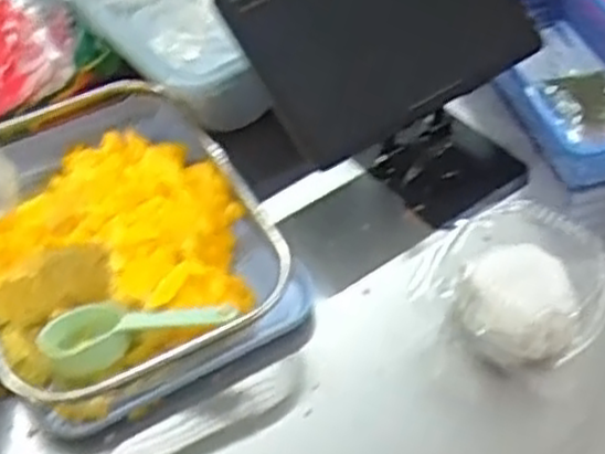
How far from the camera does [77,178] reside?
646 mm

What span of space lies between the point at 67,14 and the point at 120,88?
0.099m

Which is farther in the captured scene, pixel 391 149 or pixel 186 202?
pixel 391 149

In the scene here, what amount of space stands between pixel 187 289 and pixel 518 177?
0.305 meters

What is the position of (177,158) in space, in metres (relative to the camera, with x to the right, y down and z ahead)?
(-0.102, -0.056, 0.673)

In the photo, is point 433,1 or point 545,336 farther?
point 433,1

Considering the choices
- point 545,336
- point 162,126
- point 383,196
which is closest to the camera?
point 545,336

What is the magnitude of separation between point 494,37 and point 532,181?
133 millimetres

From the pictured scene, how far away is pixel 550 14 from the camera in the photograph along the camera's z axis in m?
0.823

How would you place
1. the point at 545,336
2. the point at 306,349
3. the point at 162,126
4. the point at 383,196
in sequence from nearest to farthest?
the point at 545,336 → the point at 306,349 → the point at 383,196 → the point at 162,126

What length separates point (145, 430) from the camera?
0.571 meters

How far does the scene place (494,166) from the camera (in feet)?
2.381

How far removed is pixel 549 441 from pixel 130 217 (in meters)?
0.331

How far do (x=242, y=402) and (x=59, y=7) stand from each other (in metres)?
0.404

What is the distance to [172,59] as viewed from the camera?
0.673 meters

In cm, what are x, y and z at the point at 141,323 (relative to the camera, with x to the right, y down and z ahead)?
(-11.1, 6.6, 57.2)

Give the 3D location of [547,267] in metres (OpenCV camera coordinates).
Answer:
(0.174, 0.029, 0.596)

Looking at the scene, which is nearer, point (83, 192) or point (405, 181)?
point (83, 192)

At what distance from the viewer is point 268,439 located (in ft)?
1.863

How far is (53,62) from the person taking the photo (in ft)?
2.298

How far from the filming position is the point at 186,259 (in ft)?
2.006

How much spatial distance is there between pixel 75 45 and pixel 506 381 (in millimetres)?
461

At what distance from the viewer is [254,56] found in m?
0.642
